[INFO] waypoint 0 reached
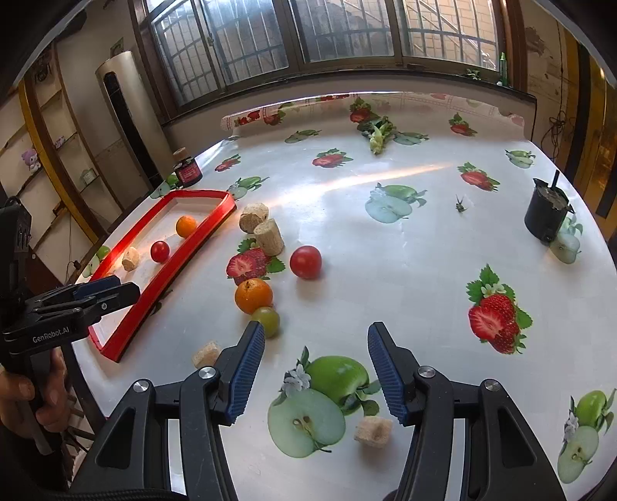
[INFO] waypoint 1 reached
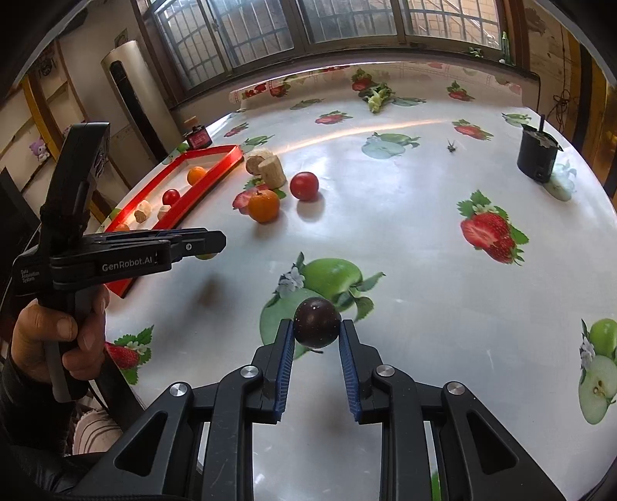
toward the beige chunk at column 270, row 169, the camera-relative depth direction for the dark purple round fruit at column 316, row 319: farther
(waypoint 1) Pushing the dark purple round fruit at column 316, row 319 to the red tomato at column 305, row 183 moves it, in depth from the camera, farther
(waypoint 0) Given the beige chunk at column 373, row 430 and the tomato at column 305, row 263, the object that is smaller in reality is the beige chunk.
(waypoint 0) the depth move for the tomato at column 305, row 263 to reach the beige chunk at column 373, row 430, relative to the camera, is closer
